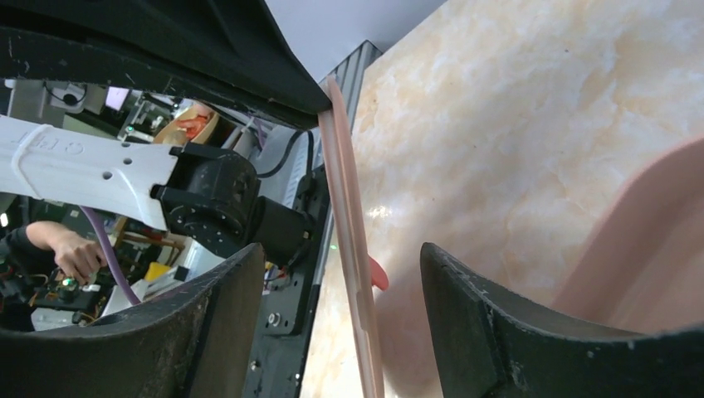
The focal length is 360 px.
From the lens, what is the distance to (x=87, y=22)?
0.10 meters

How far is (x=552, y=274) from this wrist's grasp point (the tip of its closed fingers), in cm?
11.1

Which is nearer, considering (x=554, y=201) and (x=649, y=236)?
(x=649, y=236)

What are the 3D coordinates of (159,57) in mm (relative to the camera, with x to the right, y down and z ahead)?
(-63, -47, 117)

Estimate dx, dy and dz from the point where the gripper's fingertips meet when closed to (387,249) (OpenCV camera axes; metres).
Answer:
(0.032, 0.019, 0.142)

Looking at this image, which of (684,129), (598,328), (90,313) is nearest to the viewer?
(598,328)

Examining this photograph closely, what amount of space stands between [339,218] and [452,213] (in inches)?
5.36

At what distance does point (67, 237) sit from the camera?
74.8 centimetres

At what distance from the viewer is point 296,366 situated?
32.0 centimetres

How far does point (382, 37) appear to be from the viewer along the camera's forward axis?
50.8cm

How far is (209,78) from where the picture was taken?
12.4 cm

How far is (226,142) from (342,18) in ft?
1.11

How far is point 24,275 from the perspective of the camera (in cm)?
72.3

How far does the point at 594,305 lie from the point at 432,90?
0.25 meters

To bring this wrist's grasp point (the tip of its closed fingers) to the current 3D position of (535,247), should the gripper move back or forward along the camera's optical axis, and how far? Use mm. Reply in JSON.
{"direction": "forward", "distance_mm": 44}

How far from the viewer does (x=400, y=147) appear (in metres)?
0.34

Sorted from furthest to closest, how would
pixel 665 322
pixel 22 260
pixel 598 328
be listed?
1. pixel 22 260
2. pixel 665 322
3. pixel 598 328

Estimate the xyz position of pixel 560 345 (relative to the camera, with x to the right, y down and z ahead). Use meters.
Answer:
(0.030, 0.021, 0.051)

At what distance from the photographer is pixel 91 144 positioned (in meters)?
0.30

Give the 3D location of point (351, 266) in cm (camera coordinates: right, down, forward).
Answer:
(0.0, 2.6, 14.5)

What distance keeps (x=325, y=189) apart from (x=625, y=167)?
0.939 feet

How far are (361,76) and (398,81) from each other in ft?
0.35

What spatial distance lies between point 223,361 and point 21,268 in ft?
2.95

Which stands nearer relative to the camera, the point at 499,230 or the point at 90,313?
the point at 499,230

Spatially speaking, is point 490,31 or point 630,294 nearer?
point 630,294

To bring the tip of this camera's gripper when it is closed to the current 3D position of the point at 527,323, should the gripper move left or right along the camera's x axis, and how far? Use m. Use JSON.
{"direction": "right", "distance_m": 0.038}

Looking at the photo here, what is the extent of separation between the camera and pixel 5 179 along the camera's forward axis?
287 mm
